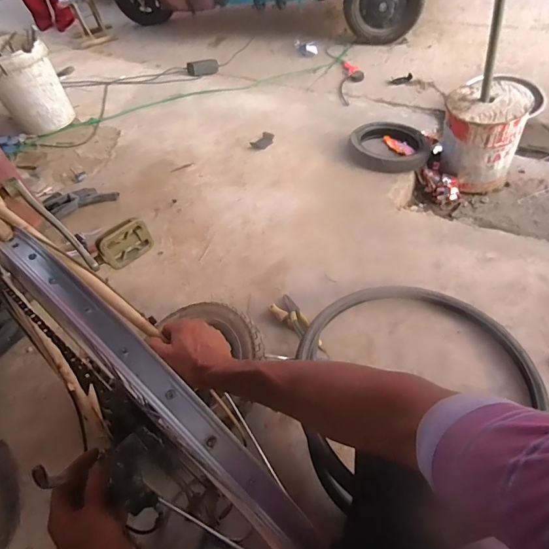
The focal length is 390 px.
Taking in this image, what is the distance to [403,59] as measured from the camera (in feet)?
7.617

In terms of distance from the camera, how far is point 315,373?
15.60 inches

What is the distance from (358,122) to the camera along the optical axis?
1964 millimetres

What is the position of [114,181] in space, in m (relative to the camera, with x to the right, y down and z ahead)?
(-0.687, -0.399, 1.688)

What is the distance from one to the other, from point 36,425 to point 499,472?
1168 millimetres

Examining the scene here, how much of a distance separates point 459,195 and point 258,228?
859 millimetres

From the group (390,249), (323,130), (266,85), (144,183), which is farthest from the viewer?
(266,85)

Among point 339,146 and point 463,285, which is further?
point 339,146

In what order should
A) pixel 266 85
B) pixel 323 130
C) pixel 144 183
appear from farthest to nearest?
1. pixel 266 85
2. pixel 323 130
3. pixel 144 183

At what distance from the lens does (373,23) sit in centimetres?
243.0

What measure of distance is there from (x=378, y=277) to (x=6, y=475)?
44.27 inches

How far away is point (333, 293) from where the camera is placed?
1.182m

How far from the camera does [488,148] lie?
4.842 ft

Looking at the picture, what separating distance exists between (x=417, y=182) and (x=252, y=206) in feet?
2.483

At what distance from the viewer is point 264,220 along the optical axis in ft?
4.598

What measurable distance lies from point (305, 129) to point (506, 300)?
4.182ft

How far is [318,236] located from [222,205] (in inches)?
16.15

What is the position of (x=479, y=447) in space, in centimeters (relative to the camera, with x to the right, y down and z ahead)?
(14.3, 12.1, 26.7)

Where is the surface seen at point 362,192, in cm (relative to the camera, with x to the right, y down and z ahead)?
(32.8, -30.5, 144.9)

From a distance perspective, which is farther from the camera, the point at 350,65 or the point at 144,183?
the point at 350,65

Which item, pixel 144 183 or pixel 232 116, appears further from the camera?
pixel 232 116

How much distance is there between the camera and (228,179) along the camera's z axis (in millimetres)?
1621

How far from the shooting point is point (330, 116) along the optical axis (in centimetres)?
203.7
